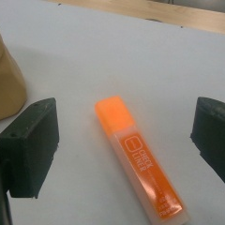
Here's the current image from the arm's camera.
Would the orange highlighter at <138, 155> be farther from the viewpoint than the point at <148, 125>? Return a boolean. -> False
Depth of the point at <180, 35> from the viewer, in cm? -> That's 28 centimeters.
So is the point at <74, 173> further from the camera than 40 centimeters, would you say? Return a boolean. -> False
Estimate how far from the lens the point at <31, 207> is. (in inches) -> Close to 6 inches.
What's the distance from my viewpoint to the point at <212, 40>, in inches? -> It's roughly 10 inches from the lens.
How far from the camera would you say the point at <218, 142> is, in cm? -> Depth: 9 centimeters.
